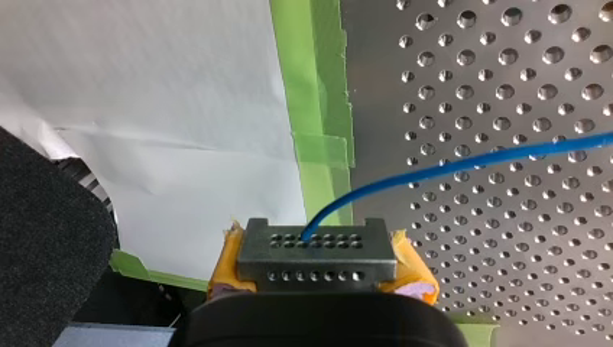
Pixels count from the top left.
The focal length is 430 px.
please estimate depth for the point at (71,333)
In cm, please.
51.6
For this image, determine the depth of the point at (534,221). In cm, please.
28.4
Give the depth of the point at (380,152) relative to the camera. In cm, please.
28.8
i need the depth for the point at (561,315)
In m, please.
0.336
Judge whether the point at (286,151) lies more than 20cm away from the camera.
yes
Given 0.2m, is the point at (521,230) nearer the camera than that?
no
